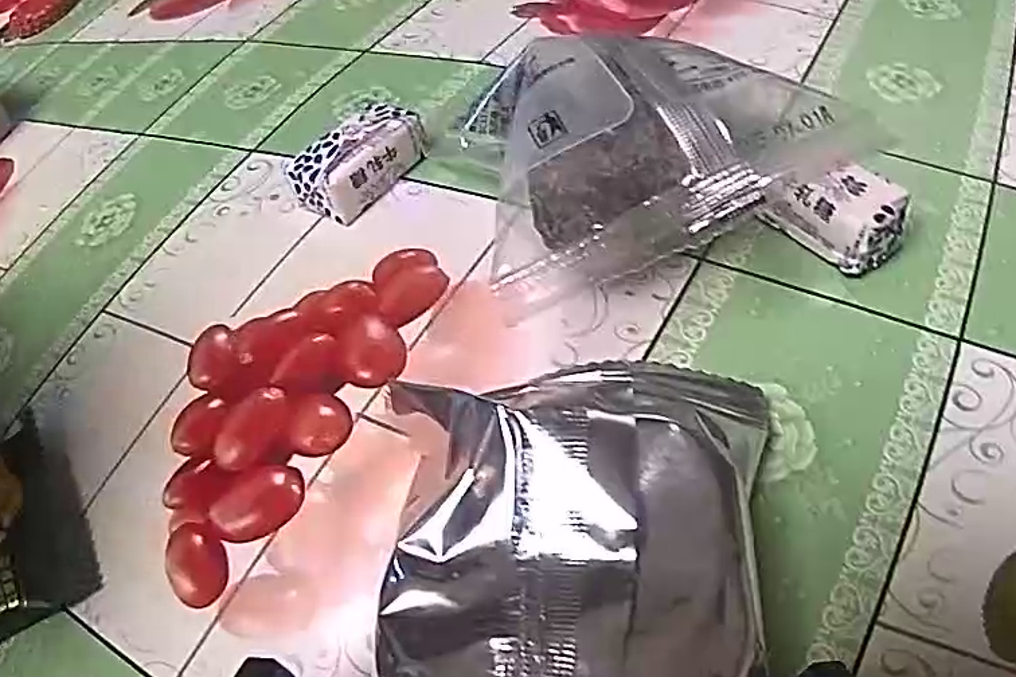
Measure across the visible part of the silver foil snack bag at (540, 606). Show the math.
True span ≈ 5.8 cm
Opposite edges: (380, 579), (766, 646)
Apparent span = sqrt((766 - 380)^2 + (646 - 579)^2) = 392 px
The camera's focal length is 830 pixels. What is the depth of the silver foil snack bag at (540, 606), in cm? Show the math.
Distance = focal length * true span / apparent span = 830 * 5.8 / 392 = 12.3 cm
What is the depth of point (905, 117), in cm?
20.1
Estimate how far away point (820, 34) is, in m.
0.229
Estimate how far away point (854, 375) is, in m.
0.159
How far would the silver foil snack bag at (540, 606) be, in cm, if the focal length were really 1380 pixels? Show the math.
Distance = focal length * true span / apparent span = 1380 * 5.8 / 392 = 20.4 cm
